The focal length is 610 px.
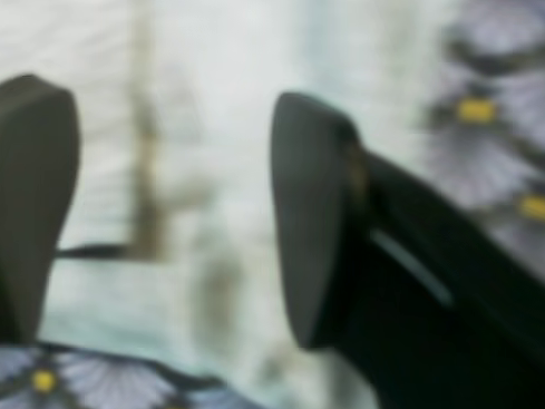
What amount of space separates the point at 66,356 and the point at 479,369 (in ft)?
0.41

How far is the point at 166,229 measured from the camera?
15.1 centimetres

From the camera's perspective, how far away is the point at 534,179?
16.3 centimetres

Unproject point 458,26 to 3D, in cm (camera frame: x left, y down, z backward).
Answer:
(-4.4, -4.4, -15.9)

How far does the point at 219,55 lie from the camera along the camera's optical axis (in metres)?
0.15

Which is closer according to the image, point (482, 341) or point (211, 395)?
point (482, 341)

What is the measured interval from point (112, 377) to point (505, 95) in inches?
4.88

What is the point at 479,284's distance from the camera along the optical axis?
71 mm

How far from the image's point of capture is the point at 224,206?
0.15 metres

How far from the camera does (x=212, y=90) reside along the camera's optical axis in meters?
0.15

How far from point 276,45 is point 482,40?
0.165ft

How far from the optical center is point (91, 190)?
142 millimetres

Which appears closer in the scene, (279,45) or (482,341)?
(482,341)

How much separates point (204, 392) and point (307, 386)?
0.03 metres

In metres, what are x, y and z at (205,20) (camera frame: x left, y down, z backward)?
(0.017, -0.045, -0.148)

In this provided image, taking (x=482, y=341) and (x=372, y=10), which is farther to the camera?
(x=372, y=10)

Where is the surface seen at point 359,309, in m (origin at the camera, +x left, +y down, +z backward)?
(-0.011, 0.014, -0.089)

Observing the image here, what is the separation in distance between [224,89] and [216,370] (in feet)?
0.23

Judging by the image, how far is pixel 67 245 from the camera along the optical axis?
14.2 centimetres

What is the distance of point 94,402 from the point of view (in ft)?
0.54

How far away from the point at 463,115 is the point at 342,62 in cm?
3.4
